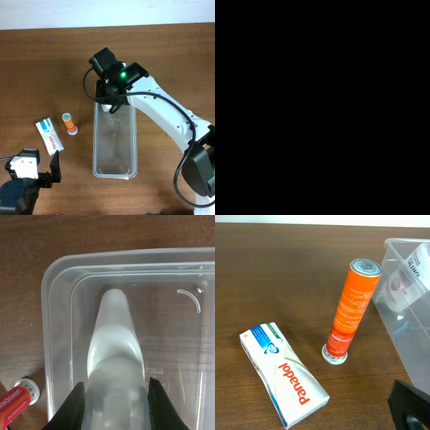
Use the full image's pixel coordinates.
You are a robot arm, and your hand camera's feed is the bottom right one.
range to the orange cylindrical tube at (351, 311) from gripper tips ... 11.6 cm
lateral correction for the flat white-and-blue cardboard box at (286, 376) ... Left
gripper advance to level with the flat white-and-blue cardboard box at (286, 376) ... 9.0 cm
